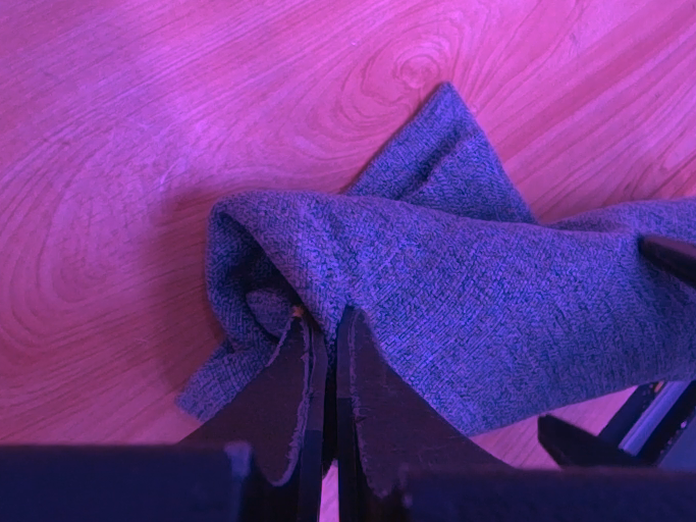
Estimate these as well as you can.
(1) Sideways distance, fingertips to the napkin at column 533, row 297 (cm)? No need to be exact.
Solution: 5 cm right
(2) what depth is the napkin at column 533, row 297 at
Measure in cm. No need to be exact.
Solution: 17 cm
